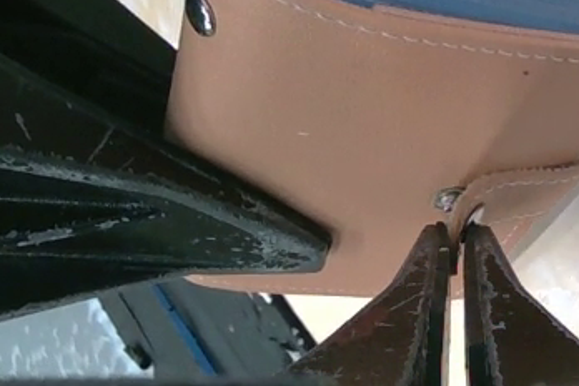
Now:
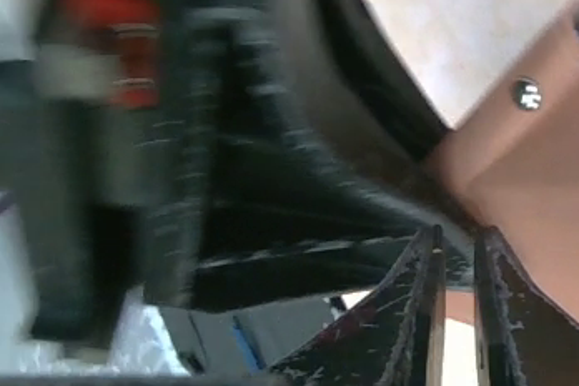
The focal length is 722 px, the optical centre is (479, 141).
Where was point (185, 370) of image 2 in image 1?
[135, 362]
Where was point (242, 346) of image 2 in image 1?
[181, 330]
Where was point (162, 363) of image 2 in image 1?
[116, 358]
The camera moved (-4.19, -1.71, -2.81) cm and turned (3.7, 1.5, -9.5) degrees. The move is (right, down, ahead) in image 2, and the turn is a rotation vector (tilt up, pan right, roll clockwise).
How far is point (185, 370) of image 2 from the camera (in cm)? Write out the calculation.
Same point in image 1: (135, 362)
Lens distortion: small
With the camera's turn undone = (135, 362) rotated by (-3.7, -1.5, 9.5) degrees = (68, 353)
Disparity in x = 68 − 185 = -117 px
Pixels from centre = 68 − 479 = -411 px
Depth = (focal length × move right − pixels from centre × move ahead) ÷ disparity = (722 × (-4.19) − (-411) × (-2.81)) ÷ (-117) = (-3025.18 − 1154.91) ÷ (-117) = -4180.09 ÷ (-117) = 35.7 cm
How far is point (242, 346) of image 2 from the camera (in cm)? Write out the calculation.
Same point in image 1: (181, 330)
Lens distortion: small
With the camera's turn undone = (181, 330) rotated by (-3.7, -1.5, 9.5) degrees = (121, 328)
Disparity in x = 121 − 242 = -121 px
Pixels from centre = 121 − 479 = -358 px
Depth = (focal length × move right − pixels from centre × move ahead) ÷ disparity = (722 × (-4.19) − (-358) × (-2.81)) ÷ (-121) = (-3025.18 − 1005.98) ÷ (-121) = -4031.16 ÷ (-121) = 33.3 cm
